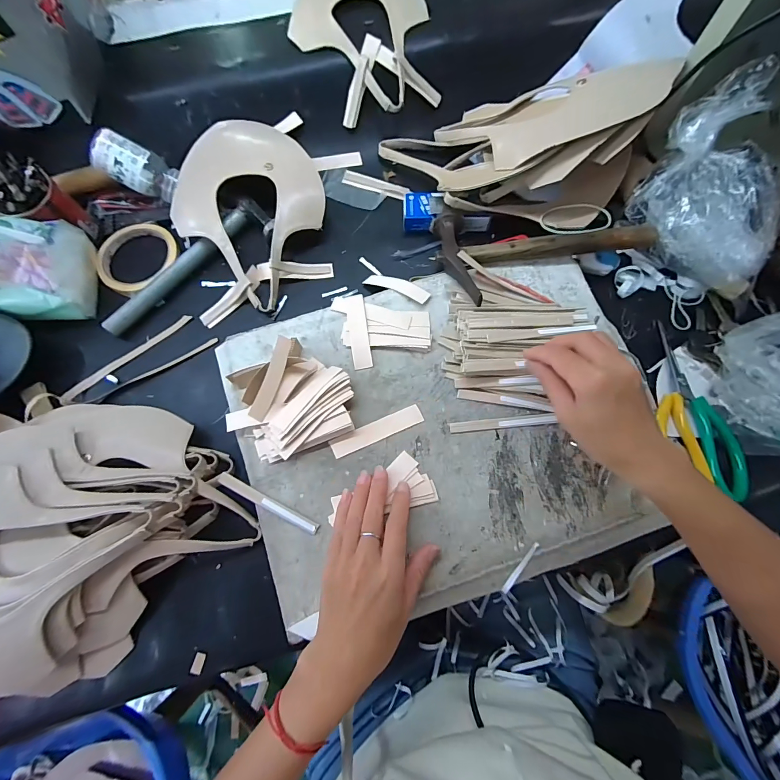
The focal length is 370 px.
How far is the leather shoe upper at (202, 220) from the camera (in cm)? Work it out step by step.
Opposite edges: (221, 120), (221, 321)
True size ~ 24.0 cm
Apparent size = 321 - 120 = 201 px
Depth = focal length * true size / apparent size = 370 * 24.0 / 201 = 44.2 cm
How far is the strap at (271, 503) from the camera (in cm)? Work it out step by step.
Opposite edges: (218, 475), (316, 532)
True size ~ 10.4 cm
Apparent size = sqrt((316 - 218)**2 + (532 - 475)**2) = 113 px
Depth = focal length * true size / apparent size = 370 * 10.4 / 113 = 34.1 cm
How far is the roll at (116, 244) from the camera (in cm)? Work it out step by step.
Opposite edges: (104, 284), (167, 229)
True size ~ 10.2 cm
Apparent size = sqrt((167 - 104)**2 + (284 - 229)**2) = 84 px
Depth = focal length * true size / apparent size = 370 * 10.2 / 84 = 44.9 cm
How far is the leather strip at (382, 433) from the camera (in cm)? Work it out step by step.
Opposite edges: (332, 451), (421, 412)
True size ~ 9.5 cm
Apparent size = sqrt((421 - 332)**2 + (451 - 412)**2) = 97 px
Depth = focal length * true size / apparent size = 370 * 9.5 / 97 = 36.2 cm
